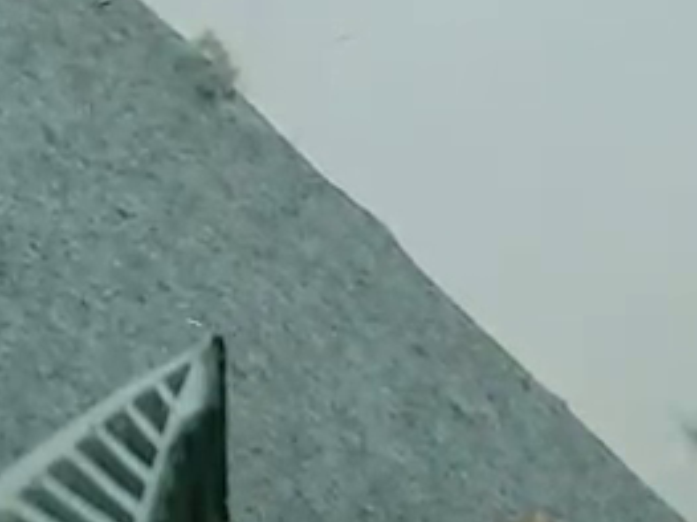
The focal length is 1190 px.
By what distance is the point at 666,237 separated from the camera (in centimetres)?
50.7

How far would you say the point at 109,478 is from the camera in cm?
10.0

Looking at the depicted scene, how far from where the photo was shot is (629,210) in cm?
51.0

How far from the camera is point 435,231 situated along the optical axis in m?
0.555

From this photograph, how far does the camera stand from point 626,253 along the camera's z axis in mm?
518

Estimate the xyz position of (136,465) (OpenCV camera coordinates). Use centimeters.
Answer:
(-1.8, 1.7, 10.3)

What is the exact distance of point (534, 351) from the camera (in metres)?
0.554

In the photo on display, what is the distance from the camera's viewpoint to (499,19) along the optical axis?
0.501 meters

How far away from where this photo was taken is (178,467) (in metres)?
0.105

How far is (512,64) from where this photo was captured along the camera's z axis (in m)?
0.506
